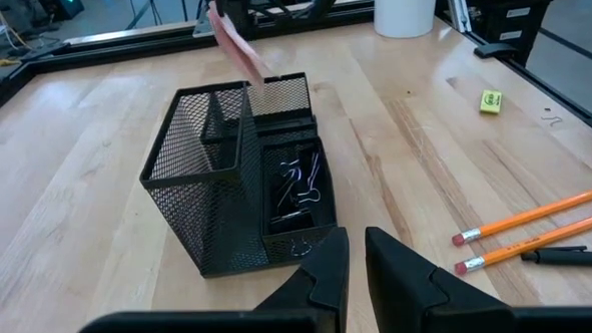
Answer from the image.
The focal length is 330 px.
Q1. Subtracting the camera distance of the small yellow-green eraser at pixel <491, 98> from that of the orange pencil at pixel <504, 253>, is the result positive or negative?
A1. negative

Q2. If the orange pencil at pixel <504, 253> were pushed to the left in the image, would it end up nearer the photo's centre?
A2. yes

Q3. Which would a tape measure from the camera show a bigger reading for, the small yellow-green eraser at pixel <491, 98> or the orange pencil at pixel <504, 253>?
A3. the small yellow-green eraser

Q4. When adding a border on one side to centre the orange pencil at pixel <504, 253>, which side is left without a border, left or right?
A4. left

